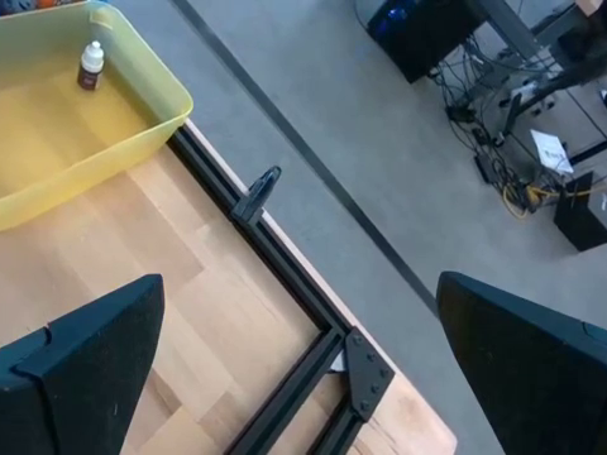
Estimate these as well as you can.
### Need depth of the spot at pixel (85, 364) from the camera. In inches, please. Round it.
3 inches

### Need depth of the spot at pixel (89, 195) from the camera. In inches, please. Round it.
13 inches

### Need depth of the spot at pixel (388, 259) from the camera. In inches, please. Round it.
68 inches

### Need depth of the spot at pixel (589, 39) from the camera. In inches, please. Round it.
102 inches

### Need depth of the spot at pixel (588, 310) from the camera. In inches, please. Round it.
95 inches

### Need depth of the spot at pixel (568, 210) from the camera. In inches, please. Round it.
106 inches

